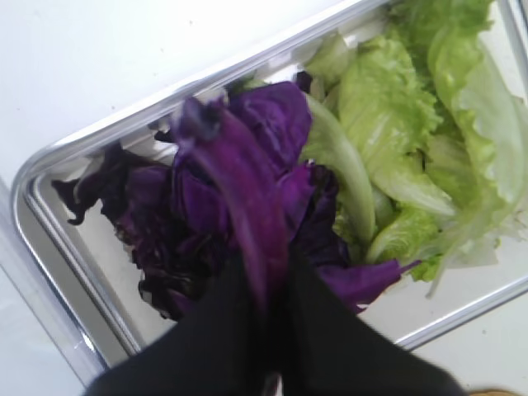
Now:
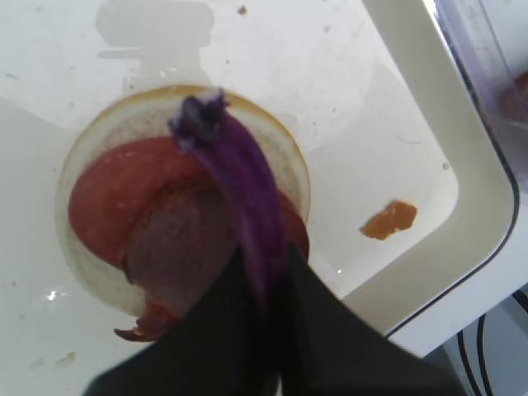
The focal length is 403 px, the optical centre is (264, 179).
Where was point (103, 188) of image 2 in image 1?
out of view
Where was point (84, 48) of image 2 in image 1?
[454, 363]
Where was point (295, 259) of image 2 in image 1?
on the gripper
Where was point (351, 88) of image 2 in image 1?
out of view
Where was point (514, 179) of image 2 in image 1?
out of view
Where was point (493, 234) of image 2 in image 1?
out of view
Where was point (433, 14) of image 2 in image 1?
out of view
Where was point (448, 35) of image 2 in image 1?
out of view
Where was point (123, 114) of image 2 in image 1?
out of view
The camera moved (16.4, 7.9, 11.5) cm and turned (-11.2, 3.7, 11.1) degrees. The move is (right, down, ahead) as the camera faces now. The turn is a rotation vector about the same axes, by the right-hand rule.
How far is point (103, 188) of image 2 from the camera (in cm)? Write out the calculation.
Same point in image 1: out of view, so can't triangulate
Depth by eye ≈ 12.9 cm
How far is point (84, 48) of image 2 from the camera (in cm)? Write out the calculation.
Same point in image 1: (454, 363)
Lens distortion: small
Without the rotation = (454, 363) rotated by (11.2, -3.7, -11.1) degrees = (435, 238)
Shift in x = 435 - 84 = 351 px
Pixels from centre = 435 - 264 = 171 px
Depth = (focal length × move right - pixels from centre × move ahead) / shift = (403 × 16.4 - 171 × 11.5) / 351 = (6609.2 - 1966.5) / 351 = 4642.7 / 351 = 13.2 cm
